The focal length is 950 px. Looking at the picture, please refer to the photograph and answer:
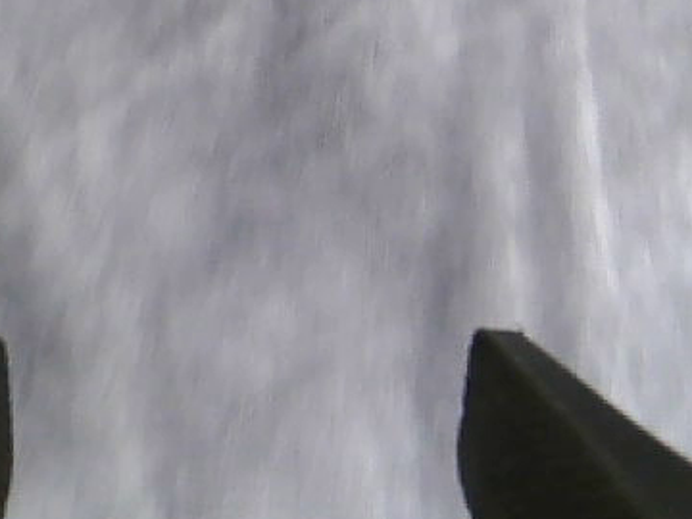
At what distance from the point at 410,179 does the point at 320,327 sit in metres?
0.044

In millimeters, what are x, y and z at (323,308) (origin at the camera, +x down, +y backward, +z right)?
(12, -240, -6)

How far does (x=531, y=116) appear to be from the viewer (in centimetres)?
25.1

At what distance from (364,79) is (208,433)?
0.315ft

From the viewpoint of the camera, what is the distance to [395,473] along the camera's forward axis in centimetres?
24.4

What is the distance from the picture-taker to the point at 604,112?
0.837 feet

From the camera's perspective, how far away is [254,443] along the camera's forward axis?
0.776 feet

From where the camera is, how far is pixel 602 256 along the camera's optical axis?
25.5 cm

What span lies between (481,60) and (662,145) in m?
0.052

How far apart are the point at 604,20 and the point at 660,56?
18mm

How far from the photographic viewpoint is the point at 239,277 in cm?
23.5

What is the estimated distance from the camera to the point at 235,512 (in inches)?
9.28

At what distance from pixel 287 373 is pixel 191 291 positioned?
0.102 ft

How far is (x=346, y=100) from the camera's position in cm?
24.0

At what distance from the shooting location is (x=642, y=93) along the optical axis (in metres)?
0.257

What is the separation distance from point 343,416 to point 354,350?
16 millimetres

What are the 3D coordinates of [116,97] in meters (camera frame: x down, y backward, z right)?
(-0.040, -0.228, -0.057)

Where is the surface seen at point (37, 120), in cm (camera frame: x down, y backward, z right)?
(-3.4, -22.4, -7.5)
